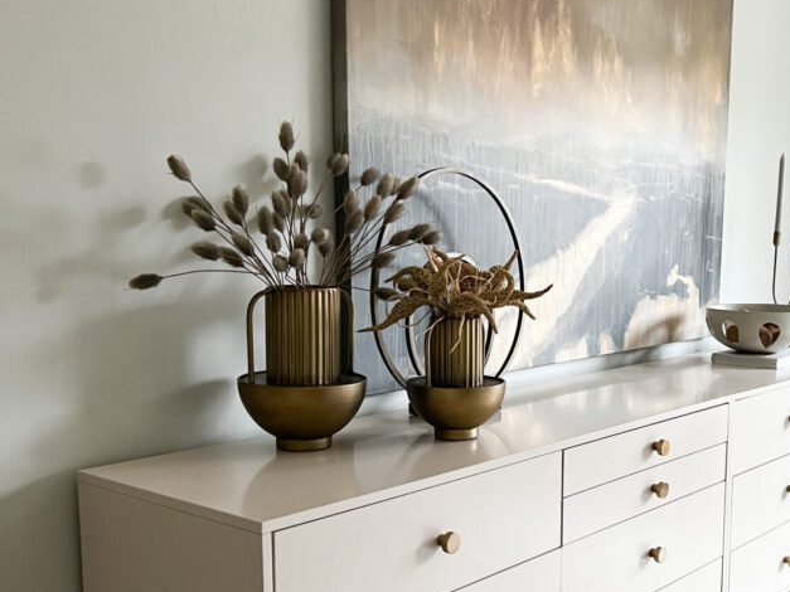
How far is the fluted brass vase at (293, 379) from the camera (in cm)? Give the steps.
Edge pixels: (304, 287), (303, 452)
Physical size ≈ 27.3 cm
Size in the image = √((304 − 303)² + (452 − 287)²) = 165 px
Focal length ≈ 1060 px
Distance from the camera = focal length × physical size / size in the image = 1060 × 27.3 / 165 = 175.4 cm
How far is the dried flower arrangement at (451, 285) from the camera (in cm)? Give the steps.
Edge pixels: (381, 299), (551, 285)
Physical size ≈ 30.4 cm
Size in the image = √((551 − 381)² + (299 − 285)²) = 171 px
Distance from the camera = focal length × physical size / size in the image = 1060 × 30.4 / 171 = 188.4 cm
